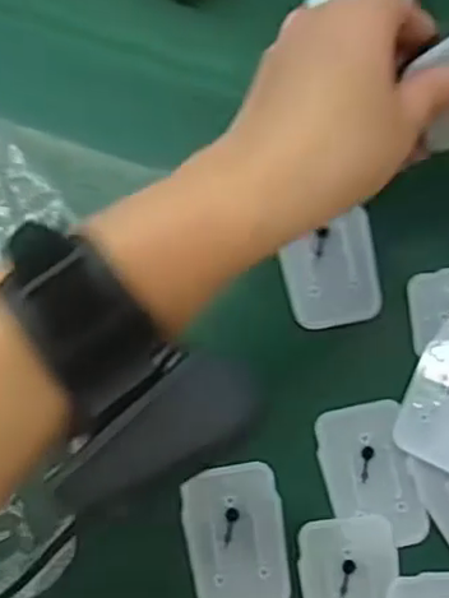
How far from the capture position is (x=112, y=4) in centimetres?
41.5

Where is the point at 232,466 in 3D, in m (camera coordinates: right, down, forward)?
(0.004, 0.080, 0.359)

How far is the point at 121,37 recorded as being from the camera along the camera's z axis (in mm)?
410

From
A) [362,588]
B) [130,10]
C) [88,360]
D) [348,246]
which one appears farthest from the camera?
[130,10]

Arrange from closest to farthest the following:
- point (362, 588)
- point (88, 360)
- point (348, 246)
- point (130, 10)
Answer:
point (88, 360)
point (362, 588)
point (348, 246)
point (130, 10)

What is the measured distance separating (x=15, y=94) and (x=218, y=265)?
0.20 metres

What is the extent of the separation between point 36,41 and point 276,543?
0.27 m

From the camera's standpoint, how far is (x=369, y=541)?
0.35m

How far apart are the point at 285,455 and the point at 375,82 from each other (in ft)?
0.58

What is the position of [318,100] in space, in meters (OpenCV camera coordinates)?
(0.031, -0.064, 0.257)

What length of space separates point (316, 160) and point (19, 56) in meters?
0.21

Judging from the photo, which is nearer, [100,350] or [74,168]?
[100,350]

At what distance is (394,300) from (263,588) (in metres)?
0.15

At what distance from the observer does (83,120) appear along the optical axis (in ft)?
1.30

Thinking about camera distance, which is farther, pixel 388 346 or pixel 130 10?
pixel 130 10

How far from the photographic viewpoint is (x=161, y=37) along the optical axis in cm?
41.2

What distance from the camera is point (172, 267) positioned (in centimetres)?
23.9

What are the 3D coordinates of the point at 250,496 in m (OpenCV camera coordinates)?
(0.013, 0.095, 0.356)

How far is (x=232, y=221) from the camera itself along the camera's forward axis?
0.24 meters

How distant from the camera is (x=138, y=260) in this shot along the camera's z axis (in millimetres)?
237

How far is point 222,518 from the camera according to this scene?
1.160 feet

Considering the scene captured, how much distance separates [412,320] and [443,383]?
3.5 cm

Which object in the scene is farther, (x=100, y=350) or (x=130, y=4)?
(x=130, y=4)
